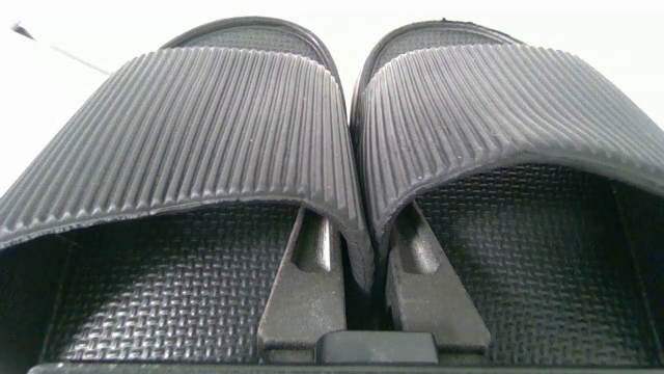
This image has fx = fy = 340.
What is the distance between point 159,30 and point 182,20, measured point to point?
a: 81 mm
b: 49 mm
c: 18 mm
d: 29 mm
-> d
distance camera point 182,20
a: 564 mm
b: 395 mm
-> b
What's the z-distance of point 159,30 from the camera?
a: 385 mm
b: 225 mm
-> a
